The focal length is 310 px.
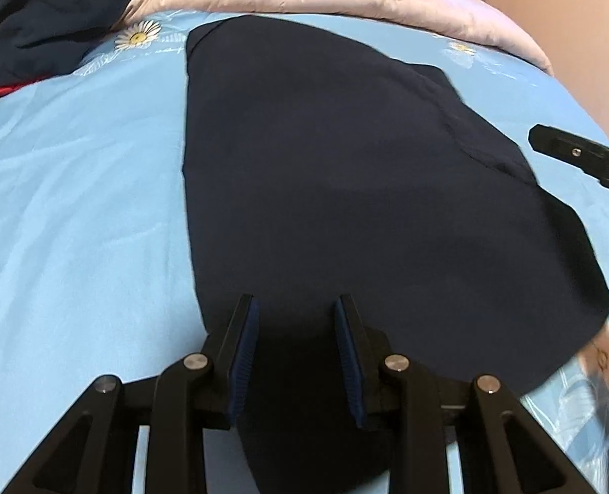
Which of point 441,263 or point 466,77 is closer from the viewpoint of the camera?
point 441,263

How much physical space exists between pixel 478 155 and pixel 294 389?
198 millimetres

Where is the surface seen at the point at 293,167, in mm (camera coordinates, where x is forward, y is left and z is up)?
(165, 6, 43)

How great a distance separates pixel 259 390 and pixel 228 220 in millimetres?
85

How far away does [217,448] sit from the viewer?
11.4cm

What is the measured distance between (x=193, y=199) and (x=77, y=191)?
4.12 inches

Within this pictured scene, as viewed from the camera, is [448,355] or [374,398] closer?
[374,398]

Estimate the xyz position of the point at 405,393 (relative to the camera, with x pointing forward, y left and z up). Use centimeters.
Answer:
(6.7, -2.5, -3.6)

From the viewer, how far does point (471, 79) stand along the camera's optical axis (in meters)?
0.36

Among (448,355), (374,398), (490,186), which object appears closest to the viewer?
(374,398)

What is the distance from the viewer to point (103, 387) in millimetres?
62

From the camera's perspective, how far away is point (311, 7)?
407 mm

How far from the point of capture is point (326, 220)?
6.09 inches

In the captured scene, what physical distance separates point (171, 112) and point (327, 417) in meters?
0.26

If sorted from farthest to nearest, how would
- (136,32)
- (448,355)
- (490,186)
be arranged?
(136,32), (490,186), (448,355)

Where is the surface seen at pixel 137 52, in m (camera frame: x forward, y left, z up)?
(0.299, 0.218, 0.251)

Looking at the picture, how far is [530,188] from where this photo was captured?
0.19 metres

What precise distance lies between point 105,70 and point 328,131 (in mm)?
313

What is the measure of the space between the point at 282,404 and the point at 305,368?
0.02 meters

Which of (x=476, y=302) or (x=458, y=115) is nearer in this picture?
(x=476, y=302)

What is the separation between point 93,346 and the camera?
130mm

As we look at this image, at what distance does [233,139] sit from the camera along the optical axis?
17.4 cm

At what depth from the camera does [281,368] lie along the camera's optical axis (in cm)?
12.2
